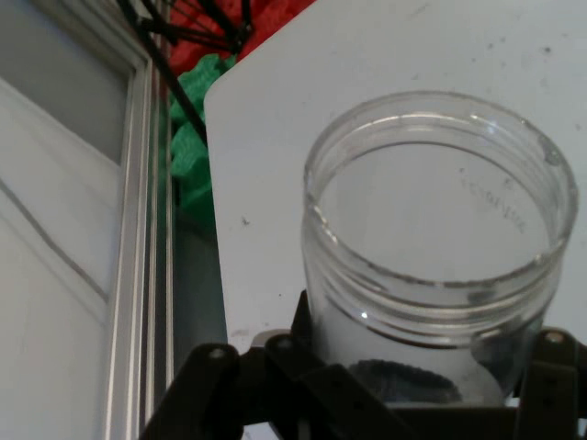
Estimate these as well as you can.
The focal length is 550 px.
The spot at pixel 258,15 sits 0.949 meters from the camera.
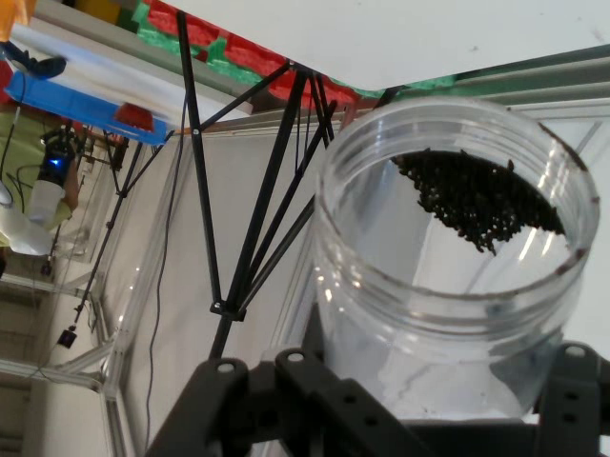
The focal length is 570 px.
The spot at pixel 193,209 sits 2.515 meters from the camera.
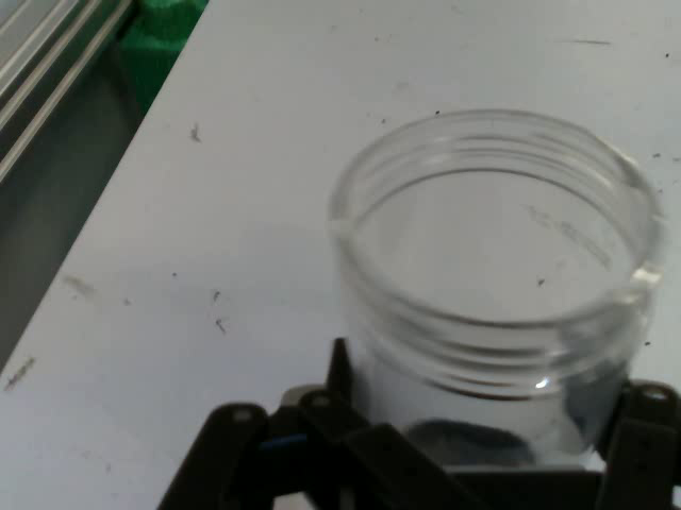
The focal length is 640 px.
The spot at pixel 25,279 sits 0.638 meters from the camera.
